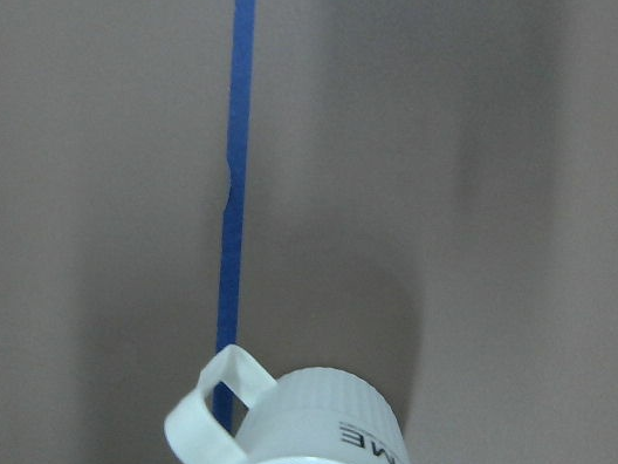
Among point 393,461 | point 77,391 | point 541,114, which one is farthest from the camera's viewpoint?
point 77,391

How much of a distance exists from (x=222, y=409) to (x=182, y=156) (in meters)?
0.132

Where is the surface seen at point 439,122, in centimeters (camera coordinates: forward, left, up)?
(26.3, -6.3, 5.3)

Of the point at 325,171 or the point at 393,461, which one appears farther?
the point at 325,171

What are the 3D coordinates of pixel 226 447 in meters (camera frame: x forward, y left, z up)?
(0.193, 0.030, -0.077)

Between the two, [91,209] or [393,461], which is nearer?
[393,461]

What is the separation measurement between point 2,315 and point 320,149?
19.1cm

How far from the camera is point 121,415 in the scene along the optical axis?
0.283 m

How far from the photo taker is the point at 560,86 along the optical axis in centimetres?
25.9

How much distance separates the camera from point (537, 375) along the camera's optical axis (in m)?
0.268

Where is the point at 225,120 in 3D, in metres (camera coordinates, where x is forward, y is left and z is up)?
(0.269, 0.042, 0.056)

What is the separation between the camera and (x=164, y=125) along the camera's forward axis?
27.1 cm

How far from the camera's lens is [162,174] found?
0.273 metres

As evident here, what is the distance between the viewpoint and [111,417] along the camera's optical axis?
28.4cm

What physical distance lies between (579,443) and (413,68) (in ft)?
0.656

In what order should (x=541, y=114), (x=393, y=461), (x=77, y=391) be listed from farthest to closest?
(x=77, y=391), (x=541, y=114), (x=393, y=461)

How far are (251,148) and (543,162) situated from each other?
0.142 meters

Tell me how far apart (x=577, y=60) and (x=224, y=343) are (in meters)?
0.220

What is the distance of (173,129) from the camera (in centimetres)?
27.1

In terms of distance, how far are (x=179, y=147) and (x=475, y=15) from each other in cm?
15.8

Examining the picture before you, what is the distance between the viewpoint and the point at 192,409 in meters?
0.200

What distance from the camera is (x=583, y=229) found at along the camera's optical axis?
0.263 m
